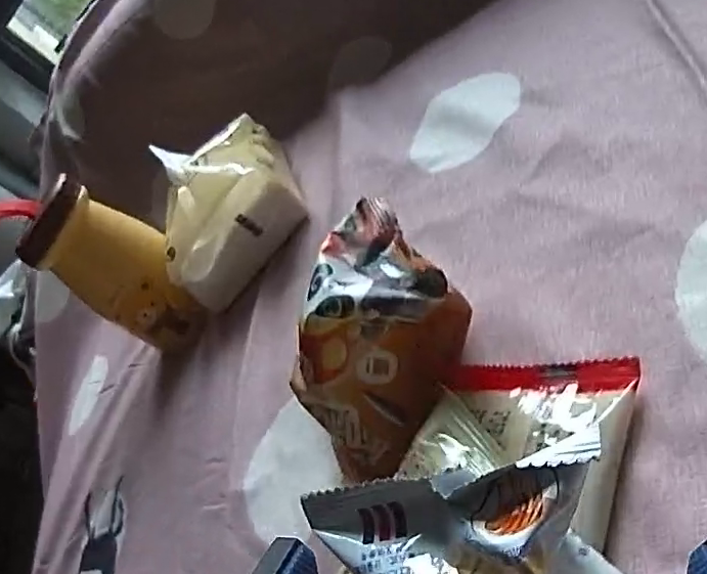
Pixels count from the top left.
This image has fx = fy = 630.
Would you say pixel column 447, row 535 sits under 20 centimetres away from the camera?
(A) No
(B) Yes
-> (B) Yes
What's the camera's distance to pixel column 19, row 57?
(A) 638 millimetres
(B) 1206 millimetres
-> (B) 1206 millimetres
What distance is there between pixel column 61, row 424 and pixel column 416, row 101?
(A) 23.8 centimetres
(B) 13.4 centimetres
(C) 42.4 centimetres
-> (C) 42.4 centimetres
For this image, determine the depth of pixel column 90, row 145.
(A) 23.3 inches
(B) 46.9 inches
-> (A) 23.3 inches
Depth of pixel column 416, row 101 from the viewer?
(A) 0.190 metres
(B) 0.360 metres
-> (B) 0.360 metres
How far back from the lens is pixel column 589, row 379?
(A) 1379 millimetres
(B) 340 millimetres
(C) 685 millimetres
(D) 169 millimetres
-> (D) 169 millimetres
